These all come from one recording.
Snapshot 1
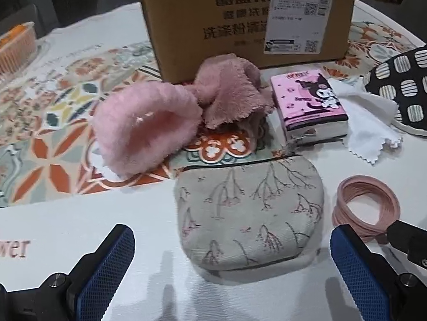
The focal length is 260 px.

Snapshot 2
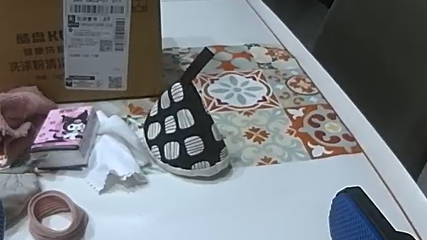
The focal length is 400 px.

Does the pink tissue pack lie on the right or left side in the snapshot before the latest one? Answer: Right
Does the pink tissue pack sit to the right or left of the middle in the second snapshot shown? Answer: Left
